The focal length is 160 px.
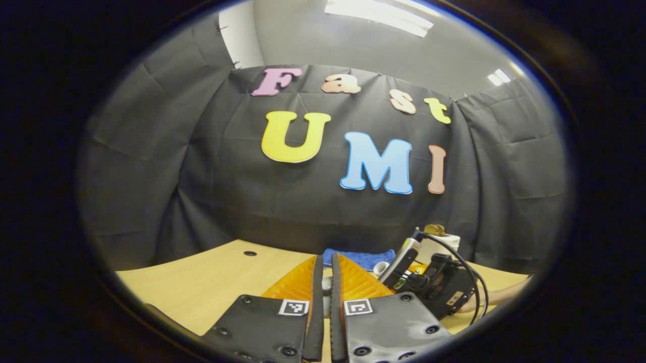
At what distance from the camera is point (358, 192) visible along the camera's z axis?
0.743m

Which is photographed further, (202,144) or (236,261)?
(202,144)

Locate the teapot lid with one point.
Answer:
(325, 286)

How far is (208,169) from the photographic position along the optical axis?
2.319ft

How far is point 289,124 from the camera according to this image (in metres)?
0.803

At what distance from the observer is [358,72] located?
0.927 m

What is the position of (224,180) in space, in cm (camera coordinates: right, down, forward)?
(-51.1, -3.3, 71.9)

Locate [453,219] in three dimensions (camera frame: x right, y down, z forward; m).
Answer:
(0.811, 0.235, 0.739)

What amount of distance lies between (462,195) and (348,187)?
2.574ft

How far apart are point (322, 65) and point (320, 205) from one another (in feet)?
3.985

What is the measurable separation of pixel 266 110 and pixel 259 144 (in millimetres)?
269

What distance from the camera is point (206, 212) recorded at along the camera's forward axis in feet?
2.290

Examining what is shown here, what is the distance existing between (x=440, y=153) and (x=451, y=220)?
1.571ft

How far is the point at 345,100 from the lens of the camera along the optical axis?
84.9 centimetres

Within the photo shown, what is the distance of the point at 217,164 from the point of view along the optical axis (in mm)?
719

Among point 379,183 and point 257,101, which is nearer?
point 379,183

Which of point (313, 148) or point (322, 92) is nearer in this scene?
point (313, 148)

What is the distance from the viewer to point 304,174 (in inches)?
29.84
